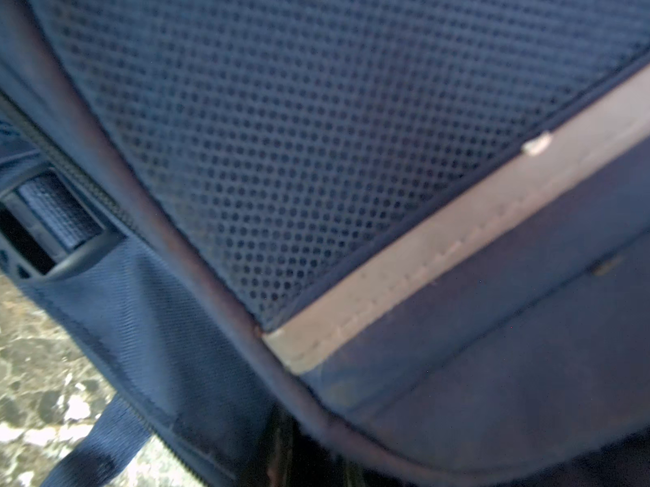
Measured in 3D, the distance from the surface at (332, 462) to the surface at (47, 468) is 13.9 cm.
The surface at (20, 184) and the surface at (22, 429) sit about 10.7 cm from each other.
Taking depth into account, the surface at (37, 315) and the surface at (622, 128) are 20.4 cm apart.
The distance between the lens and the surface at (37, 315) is 11.7 cm.
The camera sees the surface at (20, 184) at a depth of 8.0 cm.
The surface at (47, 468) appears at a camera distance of 11.2 cm.
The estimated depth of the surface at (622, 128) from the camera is 5.5 cm.
